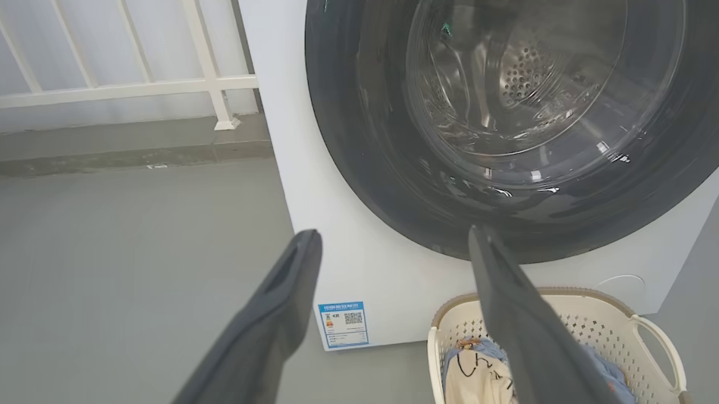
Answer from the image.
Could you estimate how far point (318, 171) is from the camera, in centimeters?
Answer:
43.2 centimeters from the camera.
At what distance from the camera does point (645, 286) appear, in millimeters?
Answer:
The depth is 554 millimeters.
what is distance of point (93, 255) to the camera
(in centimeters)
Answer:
It's 91.8 centimeters away.
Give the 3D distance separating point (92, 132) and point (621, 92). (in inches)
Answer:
Somewhere around 59.5 inches.
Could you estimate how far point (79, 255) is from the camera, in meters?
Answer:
I'd estimate 0.923 meters.
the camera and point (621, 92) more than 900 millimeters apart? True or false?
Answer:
false
